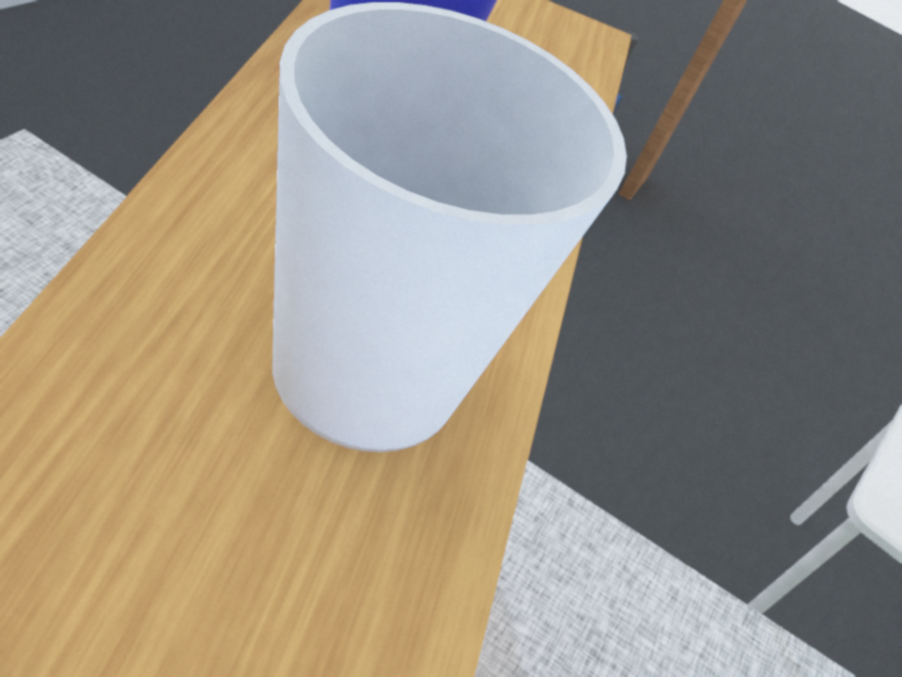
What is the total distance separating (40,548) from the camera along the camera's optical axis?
0.705 feet

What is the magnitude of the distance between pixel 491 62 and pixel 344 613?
147 mm

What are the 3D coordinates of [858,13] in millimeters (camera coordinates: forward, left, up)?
(4287, -1933, 1541)

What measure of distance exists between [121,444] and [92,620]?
49mm

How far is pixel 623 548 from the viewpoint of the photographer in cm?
85.9

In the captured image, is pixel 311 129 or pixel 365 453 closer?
pixel 311 129

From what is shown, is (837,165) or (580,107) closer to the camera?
(580,107)

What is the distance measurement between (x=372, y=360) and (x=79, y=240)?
0.790 metres

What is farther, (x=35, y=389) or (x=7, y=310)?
(x=7, y=310)

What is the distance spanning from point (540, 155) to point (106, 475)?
14.1cm

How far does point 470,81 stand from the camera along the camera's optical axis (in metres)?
0.243

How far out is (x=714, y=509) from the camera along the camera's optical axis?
2.006 metres

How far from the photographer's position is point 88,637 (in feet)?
0.672

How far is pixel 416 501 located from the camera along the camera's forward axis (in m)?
0.253

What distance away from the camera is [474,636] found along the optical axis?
232mm

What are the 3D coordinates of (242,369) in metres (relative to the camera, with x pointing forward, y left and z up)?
(0.266, 0.061, -0.009)

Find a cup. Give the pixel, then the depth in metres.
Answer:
[397, 258], 0.192 metres

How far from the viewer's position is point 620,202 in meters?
2.688
